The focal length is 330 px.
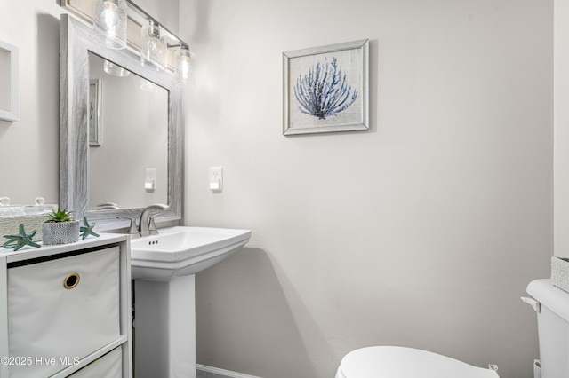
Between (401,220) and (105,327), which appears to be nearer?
(105,327)

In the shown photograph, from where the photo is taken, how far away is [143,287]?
1.40m

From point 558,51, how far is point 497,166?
0.49m

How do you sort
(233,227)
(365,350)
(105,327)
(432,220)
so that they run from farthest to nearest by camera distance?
(233,227) > (432,220) > (365,350) > (105,327)

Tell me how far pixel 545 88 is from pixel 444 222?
0.67m

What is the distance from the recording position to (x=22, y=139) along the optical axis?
1.11 meters

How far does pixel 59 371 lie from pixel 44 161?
28.3 inches

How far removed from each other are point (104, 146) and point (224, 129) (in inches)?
24.6

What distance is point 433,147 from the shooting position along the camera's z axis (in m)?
1.47

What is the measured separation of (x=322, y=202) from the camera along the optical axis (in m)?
1.65

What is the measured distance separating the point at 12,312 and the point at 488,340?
1.66 meters

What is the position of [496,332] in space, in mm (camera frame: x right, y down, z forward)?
(896, 607, 1394)

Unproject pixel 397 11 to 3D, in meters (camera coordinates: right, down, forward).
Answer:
(0.52, -0.82, 1.53)

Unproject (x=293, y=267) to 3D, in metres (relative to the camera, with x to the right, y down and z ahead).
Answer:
(0.05, 0.41, 1.70)

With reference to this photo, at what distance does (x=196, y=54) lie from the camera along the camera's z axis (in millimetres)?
1903

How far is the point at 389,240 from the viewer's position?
1.54 meters

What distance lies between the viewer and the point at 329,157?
1.63 metres

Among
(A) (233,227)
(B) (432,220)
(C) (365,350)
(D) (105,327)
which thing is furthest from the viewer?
(A) (233,227)

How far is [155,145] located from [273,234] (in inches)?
30.5

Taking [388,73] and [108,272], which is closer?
[108,272]

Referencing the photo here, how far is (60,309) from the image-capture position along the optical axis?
0.85 meters

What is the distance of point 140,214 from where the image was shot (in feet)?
5.19

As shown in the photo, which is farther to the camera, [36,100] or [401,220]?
[401,220]
